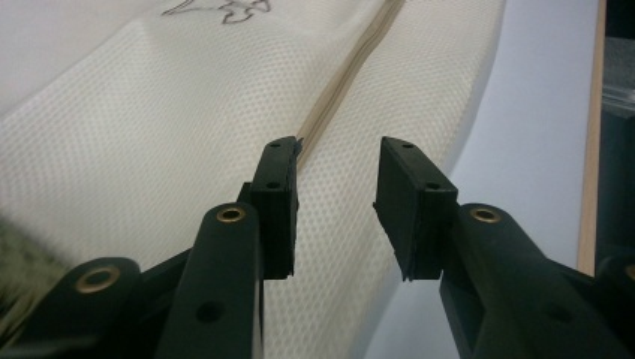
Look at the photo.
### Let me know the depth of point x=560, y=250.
15.0 centimeters.

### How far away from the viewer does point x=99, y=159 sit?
17.7 centimeters.

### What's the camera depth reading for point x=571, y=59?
22.2 centimeters.

